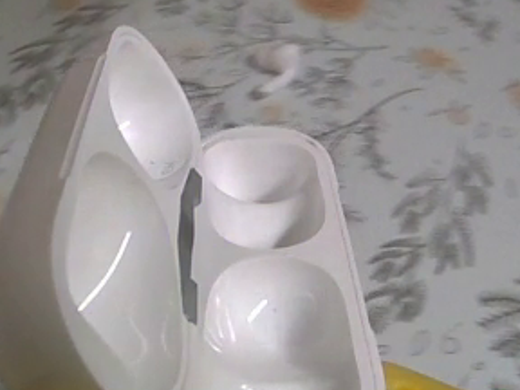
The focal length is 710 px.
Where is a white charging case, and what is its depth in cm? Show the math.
Pixel: (170, 286)
Opposite edges: (15, 185), (382, 375)
Size in pixels = √((382 − 15)² + (375 − 185)²) = 413 px
True size ≈ 4.1 cm
Depth = focal length × true size / size in pixels = 710 × 4.1 / 413 = 7.0 cm
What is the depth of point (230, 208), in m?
0.097
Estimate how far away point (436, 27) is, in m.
0.376
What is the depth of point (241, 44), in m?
0.357
